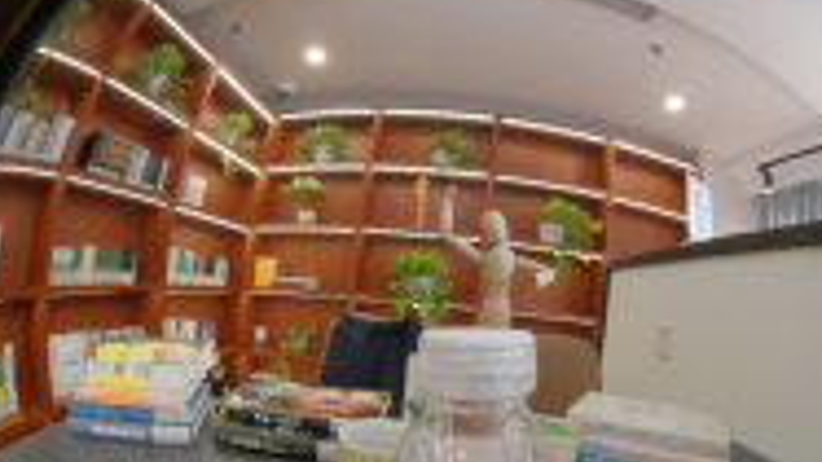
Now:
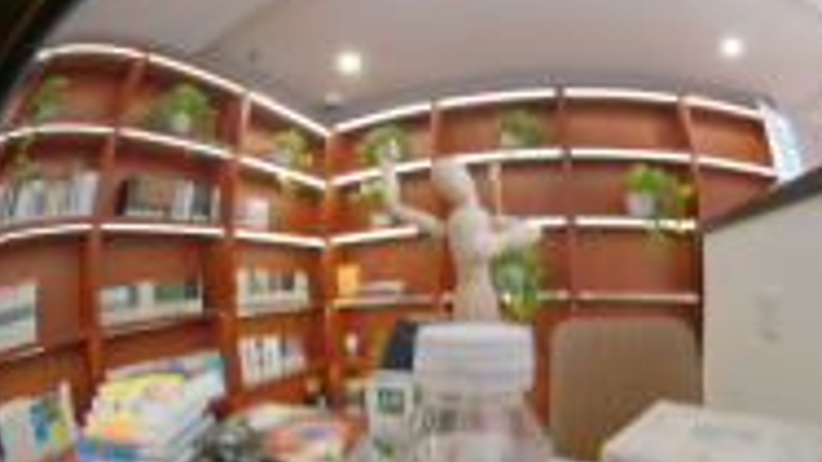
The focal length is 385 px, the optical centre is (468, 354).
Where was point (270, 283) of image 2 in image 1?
[194, 265]
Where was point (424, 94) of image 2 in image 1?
[372, 100]
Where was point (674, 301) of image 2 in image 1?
[571, 323]
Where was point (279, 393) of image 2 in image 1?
hidden
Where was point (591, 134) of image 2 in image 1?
[517, 162]
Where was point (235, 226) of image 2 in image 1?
[177, 201]
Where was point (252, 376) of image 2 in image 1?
hidden
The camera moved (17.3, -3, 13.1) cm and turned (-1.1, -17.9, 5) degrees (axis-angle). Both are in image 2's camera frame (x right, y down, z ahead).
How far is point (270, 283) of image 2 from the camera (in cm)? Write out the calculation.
Match in image 1: (194, 265)
Lens distortion: too large to triangulate
Estimated depth ≈ 208.9 cm
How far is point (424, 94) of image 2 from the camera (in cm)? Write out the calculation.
Match in image 1: (372, 100)
Lens distortion: too large to triangulate
Estimated depth ≈ 219.3 cm
